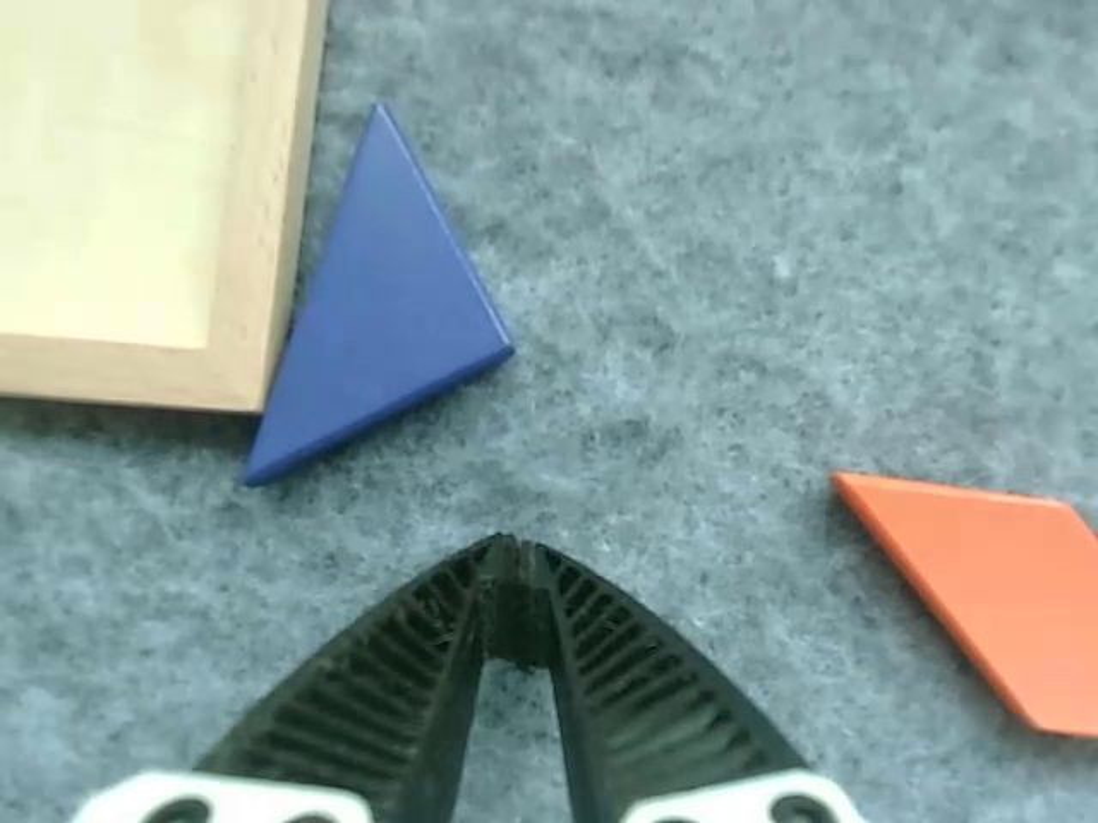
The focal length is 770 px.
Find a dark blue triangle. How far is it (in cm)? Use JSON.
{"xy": [381, 309], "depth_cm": 12.3}
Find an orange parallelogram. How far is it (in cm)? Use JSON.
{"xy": [995, 585], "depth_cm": 12.1}
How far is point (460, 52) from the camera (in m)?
0.14
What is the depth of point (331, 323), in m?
0.12
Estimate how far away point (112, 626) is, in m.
0.13
